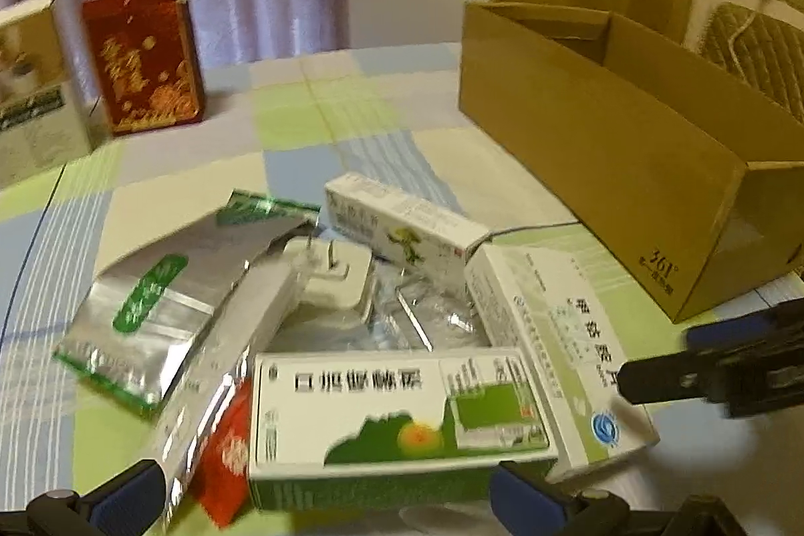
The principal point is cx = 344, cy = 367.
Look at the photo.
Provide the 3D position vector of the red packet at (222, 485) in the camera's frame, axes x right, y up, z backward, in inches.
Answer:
(-1.9, -2.5, -8.5)
